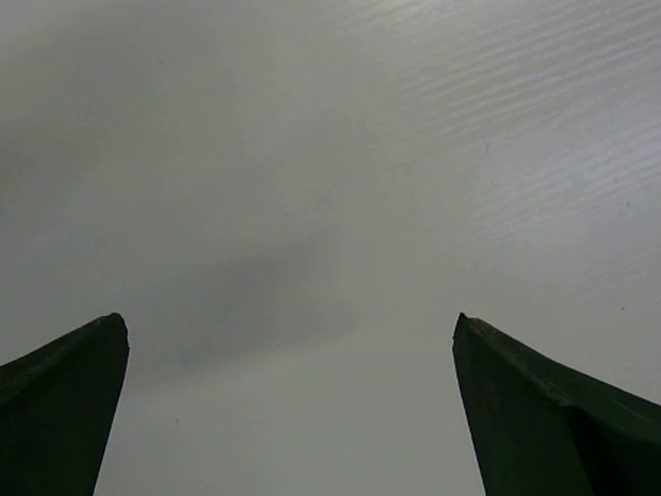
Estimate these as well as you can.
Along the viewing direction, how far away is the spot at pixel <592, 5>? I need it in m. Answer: 0.220 meters
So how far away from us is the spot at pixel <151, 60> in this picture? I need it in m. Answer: 0.217 meters
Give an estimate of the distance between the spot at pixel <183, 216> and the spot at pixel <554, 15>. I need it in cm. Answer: 16.9 centimeters
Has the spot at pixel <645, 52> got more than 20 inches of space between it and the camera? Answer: no
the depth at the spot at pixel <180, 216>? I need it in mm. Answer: 243 millimeters
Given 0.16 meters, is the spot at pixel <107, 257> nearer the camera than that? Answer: no
